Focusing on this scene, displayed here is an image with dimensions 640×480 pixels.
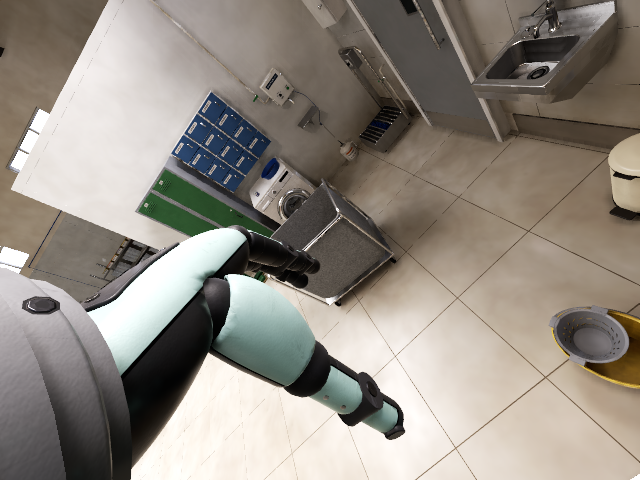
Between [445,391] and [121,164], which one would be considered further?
[121,164]

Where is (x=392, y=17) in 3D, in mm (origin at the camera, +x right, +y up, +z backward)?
(512, 1570, -1847)

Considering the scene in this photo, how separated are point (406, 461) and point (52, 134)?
160.45 inches

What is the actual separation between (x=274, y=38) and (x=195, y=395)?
464.4 centimetres

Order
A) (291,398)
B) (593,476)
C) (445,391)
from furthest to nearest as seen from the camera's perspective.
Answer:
(291,398) → (445,391) → (593,476)

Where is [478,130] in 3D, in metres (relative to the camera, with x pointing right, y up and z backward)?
(1.365, 0.943, -2.254)

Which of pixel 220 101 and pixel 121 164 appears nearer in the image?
pixel 220 101

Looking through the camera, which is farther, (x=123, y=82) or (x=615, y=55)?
(x=123, y=82)

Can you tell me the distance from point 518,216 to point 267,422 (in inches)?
109.62

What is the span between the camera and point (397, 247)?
2.387 meters

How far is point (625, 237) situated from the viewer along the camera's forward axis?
4.481ft

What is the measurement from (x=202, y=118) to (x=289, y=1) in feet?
4.856

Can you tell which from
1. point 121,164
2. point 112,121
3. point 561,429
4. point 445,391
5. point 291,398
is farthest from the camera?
point 121,164

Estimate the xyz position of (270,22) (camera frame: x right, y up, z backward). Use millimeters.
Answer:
(-510, 2240, -2696)

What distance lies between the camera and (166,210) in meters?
2.841

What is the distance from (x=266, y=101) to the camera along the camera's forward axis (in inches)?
118.47

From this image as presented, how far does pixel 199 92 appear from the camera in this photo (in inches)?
109.89

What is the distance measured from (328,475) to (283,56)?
3.878 metres

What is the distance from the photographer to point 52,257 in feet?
22.674

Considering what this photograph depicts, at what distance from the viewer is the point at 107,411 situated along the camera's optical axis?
39 mm

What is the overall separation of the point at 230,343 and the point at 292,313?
0.066 feet

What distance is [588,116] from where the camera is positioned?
1519 millimetres

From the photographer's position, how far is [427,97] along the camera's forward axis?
2.405 meters
